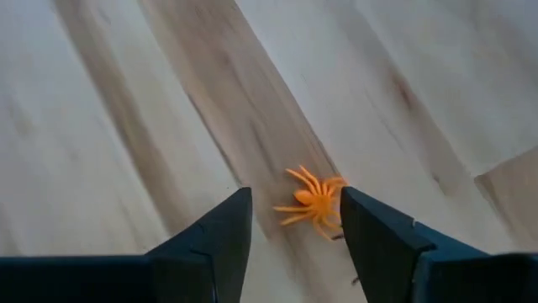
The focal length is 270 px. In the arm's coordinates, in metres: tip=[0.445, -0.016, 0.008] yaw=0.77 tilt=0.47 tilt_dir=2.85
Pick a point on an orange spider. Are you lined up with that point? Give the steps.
Orange spider: pixel (313, 204)
Where the gripper would land: (304, 195)
Gap right in the picture: about 0.004 m
Gap up in the picture: about -0.005 m
Picture right, in the arm's axes = (cos(yaw), sin(yaw)) = (cos(0.77), sin(0.77)) = (0.718, 0.696)
Picture up, in the arm's axes = (-sin(yaw), cos(yaw)) = (-0.696, 0.718)
Move = gap right * picture right + gap up * picture up = 0.004 * (0.718, 0.696) + (-0.005) * (-0.696, 0.718) = (0.006, -0.001) m
Target = tip + move = (0.445, -0.016) + (0.006, -0.001) = (0.451, -0.017) m
Length of the move = sqrt(0.006^2 + (-0.001)^2) = 0.006 m
Lined up (within 0.02 m)? 0.006 < 0.02, so yes
